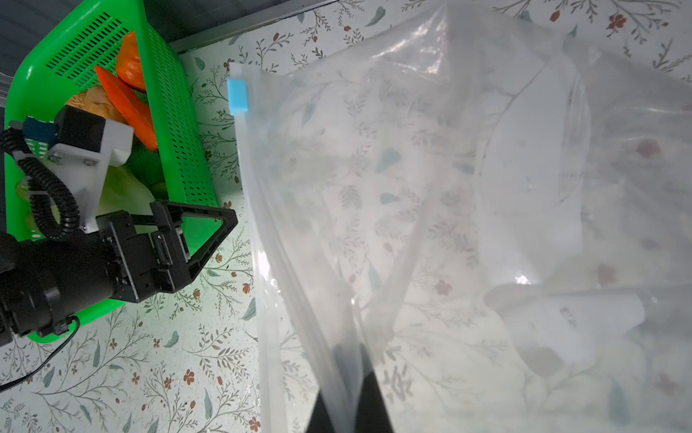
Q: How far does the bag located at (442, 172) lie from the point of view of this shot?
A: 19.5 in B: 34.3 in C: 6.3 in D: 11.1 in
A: D
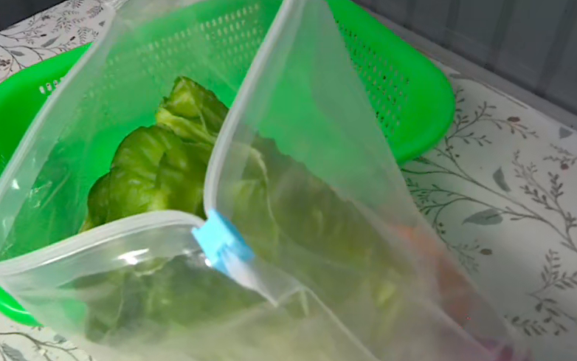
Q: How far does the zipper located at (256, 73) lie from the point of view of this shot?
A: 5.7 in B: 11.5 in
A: A
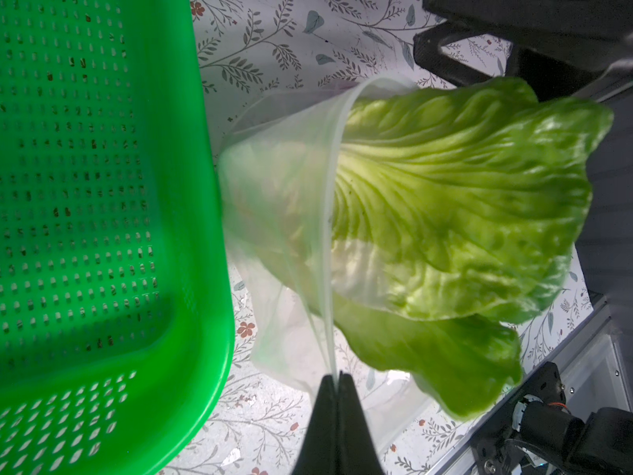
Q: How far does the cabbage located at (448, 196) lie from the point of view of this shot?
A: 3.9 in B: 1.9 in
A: A
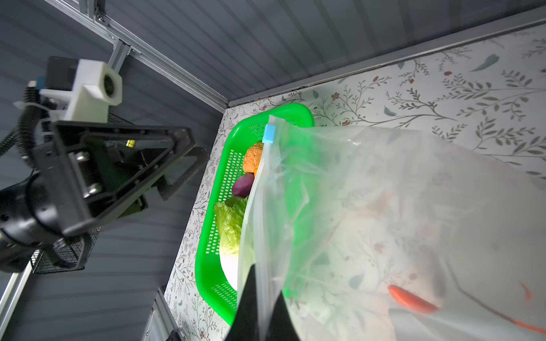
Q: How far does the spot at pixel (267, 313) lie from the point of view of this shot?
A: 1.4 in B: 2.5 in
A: B
